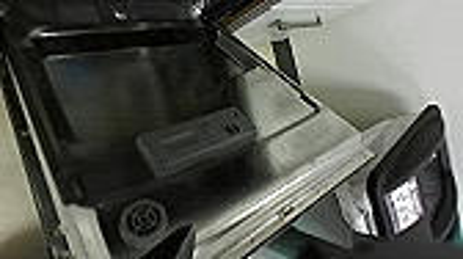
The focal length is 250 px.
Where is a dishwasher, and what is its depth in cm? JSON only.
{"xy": [208, 158], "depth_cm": 42.1}
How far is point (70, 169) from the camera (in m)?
0.348
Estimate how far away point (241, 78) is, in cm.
64.6
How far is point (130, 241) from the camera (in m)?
0.288
